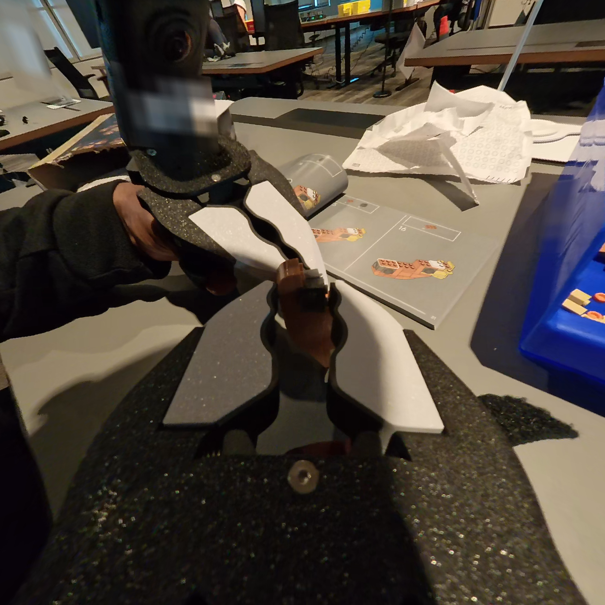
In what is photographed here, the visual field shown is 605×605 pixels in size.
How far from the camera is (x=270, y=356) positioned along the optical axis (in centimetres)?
8.2

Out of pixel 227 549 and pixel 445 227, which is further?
pixel 445 227

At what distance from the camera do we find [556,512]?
0.12 m

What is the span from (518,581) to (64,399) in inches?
10.78

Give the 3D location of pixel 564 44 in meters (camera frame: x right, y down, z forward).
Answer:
(1.101, -1.085, 1.068)

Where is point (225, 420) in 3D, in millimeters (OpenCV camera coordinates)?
(-19, 29, 63)

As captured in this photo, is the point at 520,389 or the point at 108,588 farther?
the point at 520,389

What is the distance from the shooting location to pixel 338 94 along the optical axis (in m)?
3.81

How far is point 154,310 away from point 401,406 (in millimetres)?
250

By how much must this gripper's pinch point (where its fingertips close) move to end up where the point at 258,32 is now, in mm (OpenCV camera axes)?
(-523, -3176, 2855)

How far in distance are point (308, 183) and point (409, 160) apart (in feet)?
0.53

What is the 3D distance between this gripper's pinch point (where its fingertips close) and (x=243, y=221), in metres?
0.06

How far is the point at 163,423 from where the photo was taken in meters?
0.06

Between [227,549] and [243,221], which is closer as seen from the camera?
[227,549]

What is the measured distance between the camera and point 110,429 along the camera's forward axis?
0.199 ft

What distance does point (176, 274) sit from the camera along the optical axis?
11.00 inches

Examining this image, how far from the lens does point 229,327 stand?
93 mm

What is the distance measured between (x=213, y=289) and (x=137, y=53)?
0.13 meters

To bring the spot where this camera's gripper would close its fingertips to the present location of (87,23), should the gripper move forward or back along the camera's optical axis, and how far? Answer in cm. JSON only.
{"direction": "forward", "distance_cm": 366.9}

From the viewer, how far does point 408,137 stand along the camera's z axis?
329 millimetres

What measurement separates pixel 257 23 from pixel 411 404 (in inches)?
172.43

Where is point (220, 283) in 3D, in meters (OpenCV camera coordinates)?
(-0.060, -0.014, 0.186)

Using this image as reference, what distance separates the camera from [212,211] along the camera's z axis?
155 millimetres

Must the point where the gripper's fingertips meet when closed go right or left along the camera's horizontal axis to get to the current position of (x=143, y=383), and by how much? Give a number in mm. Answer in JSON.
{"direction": "left", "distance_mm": 45}

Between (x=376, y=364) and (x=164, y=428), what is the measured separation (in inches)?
2.38

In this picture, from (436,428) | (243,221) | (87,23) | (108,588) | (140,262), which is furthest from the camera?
(87,23)

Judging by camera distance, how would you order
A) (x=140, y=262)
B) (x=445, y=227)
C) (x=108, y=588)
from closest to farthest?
(x=108, y=588)
(x=140, y=262)
(x=445, y=227)
